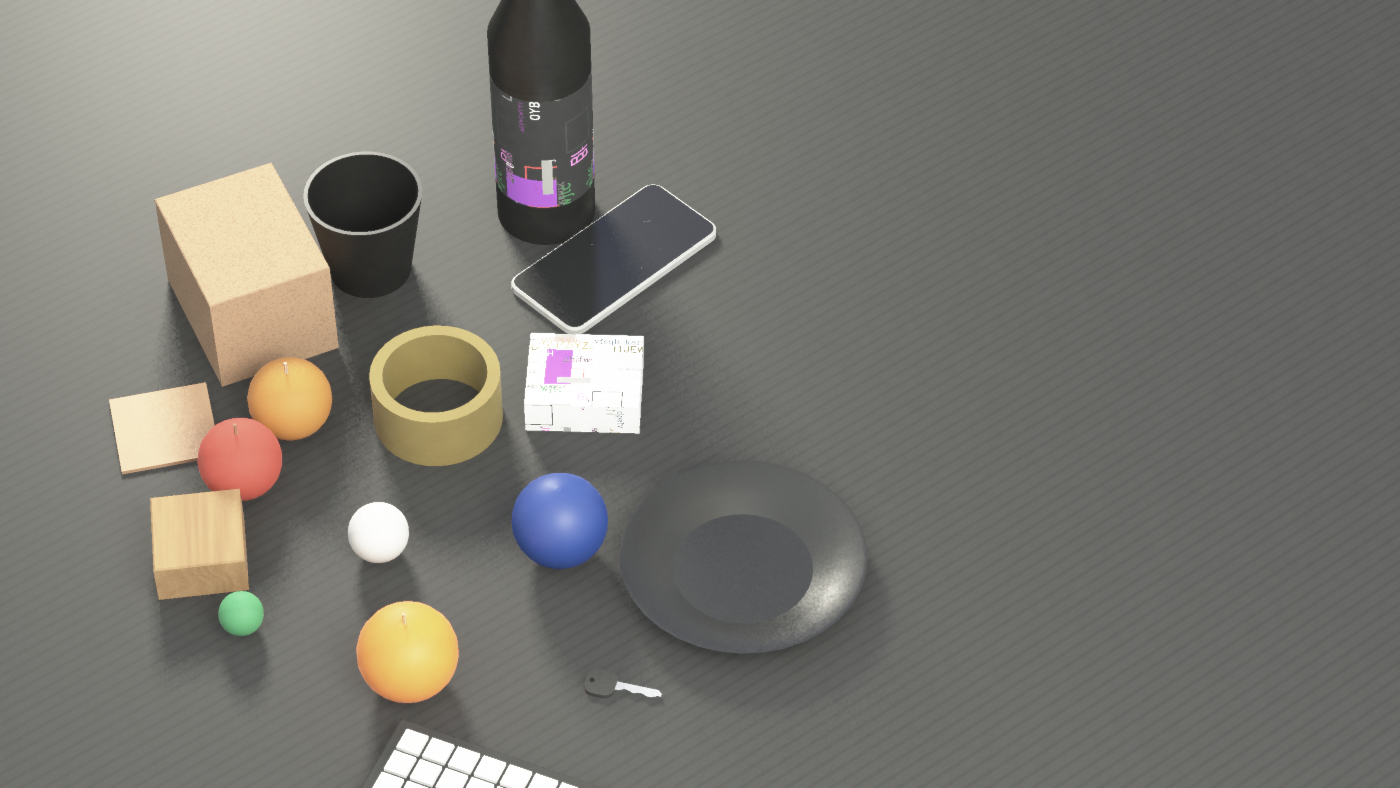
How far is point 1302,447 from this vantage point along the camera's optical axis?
2420mm

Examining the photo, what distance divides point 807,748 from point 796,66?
26.64 inches

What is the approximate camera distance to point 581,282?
8.257ft

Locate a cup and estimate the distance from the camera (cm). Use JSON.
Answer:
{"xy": [365, 220], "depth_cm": 254.1}

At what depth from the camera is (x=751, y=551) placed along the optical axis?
2.348 meters

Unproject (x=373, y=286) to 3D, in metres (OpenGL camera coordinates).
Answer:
(-0.246, 0.081, -2.504)

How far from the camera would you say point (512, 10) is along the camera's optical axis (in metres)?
2.405

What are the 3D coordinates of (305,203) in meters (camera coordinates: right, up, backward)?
(-0.293, 0.142, -2.469)

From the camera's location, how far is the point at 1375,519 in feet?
7.792

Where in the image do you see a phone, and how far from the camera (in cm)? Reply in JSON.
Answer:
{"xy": [613, 259], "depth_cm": 253.3}

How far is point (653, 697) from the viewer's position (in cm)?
226.4

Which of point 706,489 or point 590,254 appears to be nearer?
point 706,489

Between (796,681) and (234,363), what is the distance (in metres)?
0.493

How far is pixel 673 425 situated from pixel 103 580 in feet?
1.396

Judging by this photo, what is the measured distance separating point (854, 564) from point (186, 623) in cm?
46.7

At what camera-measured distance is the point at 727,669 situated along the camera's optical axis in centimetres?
228.3

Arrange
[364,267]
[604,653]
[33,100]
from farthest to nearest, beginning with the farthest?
[33,100] > [364,267] > [604,653]

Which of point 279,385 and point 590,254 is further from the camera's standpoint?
point 590,254

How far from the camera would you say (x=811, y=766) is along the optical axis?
2.229m
